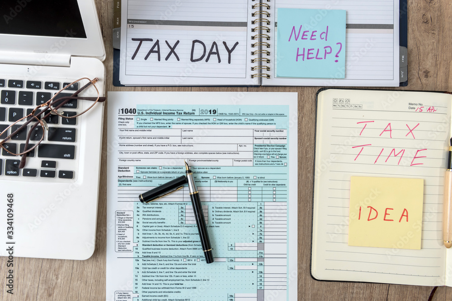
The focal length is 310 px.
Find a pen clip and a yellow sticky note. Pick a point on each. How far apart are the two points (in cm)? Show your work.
Pen clip: at (163, 195), depth ≈ 34.9 cm
Yellow sticky note: at (385, 212), depth ≈ 34.8 cm
Offset in the image plane ≈ 24.6 cm
Depth offset = 34.9 − 34.8 = 0.1 cm
Distance = √(offset in the image plane² + depth offset²) = √(24.6² + 0.1²) = 24.6 cm
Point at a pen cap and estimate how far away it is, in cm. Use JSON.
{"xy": [162, 189], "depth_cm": 34.1}
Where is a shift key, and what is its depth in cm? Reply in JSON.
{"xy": [56, 151], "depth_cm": 33.1}
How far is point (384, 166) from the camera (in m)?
0.351
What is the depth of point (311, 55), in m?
0.352
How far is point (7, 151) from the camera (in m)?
0.326
